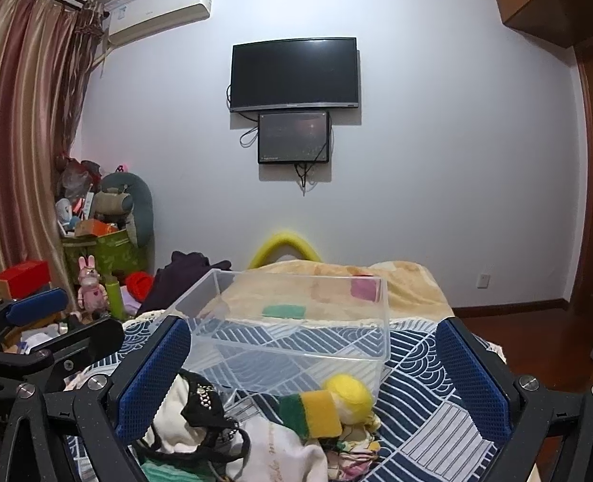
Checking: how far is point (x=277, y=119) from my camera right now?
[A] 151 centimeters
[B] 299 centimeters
A
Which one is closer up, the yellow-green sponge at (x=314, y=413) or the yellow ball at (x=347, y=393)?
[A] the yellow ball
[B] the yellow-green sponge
B
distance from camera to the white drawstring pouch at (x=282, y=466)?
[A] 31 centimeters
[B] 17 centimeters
B
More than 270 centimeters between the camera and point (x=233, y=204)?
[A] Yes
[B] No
B
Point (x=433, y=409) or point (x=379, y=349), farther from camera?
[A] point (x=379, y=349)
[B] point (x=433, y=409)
A
